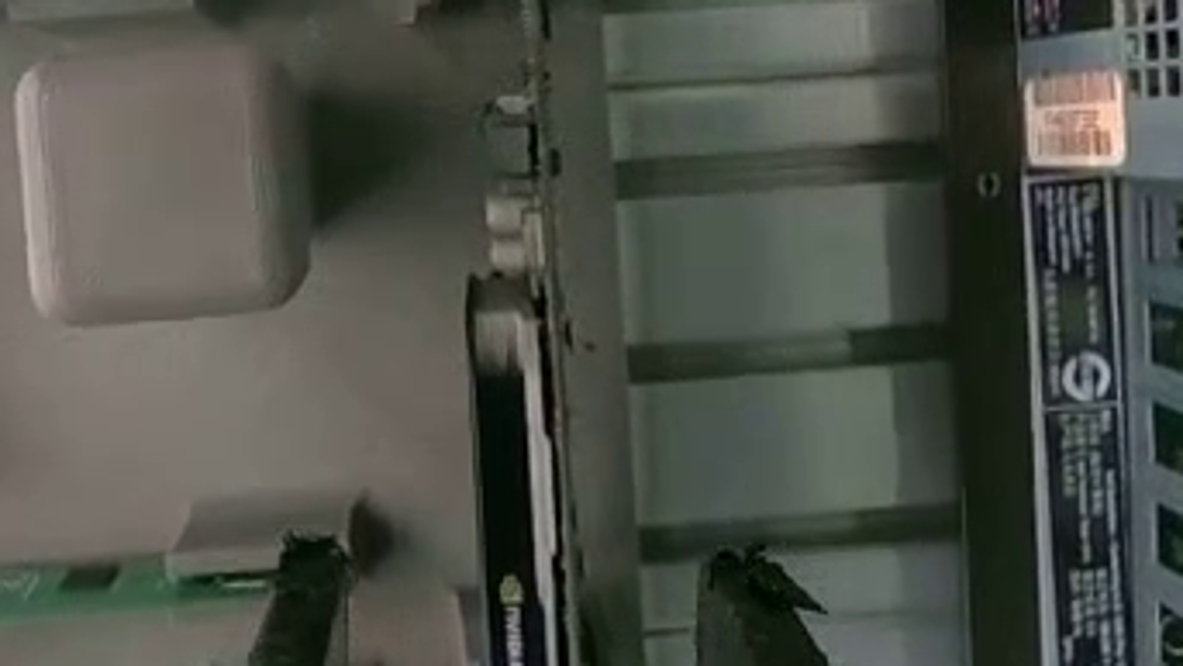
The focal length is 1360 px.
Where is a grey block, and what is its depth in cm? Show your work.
Pixel: (160, 139)
Opposite edges: (153, 32), (176, 317)
Size in pixels = sqrt((176 - 153)^2 + (317 - 32)^2) = 286 px
Real size ≈ 3.1 cm
Distance from the camera = focal length * real size / size in pixels = 1360 * 3.1 / 286 = 14.7 cm
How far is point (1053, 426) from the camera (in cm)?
27.9
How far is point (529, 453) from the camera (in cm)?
21.0
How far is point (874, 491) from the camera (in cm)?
29.5
